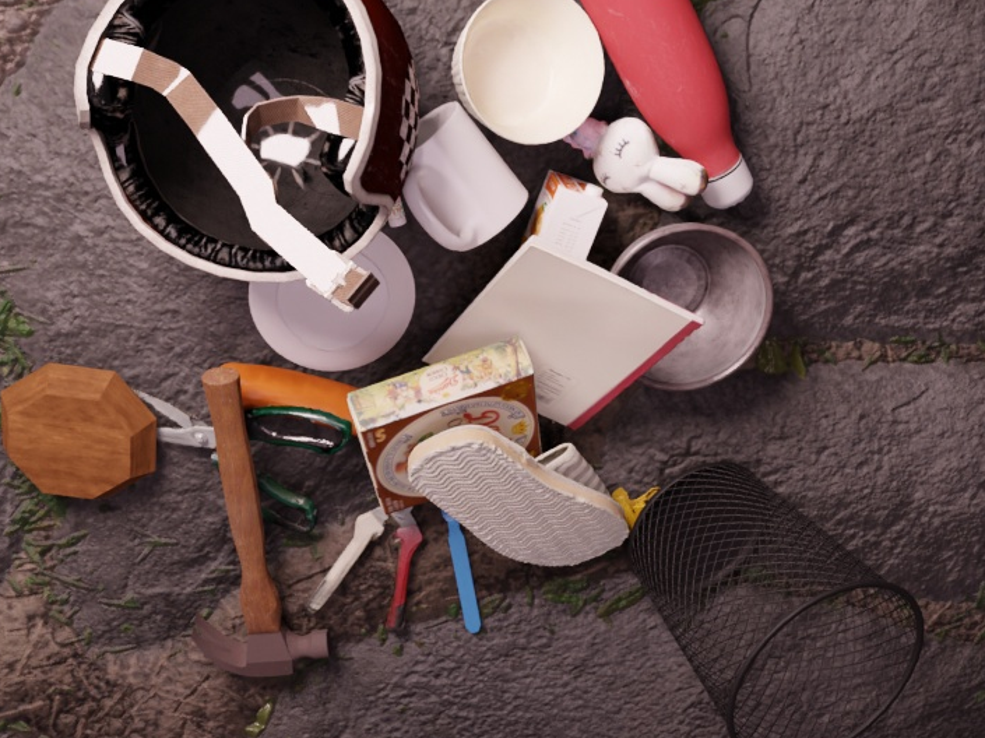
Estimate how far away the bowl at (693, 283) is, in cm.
107.3
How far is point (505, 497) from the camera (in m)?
1.052
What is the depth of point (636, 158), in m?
1.004
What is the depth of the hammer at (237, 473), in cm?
107.4
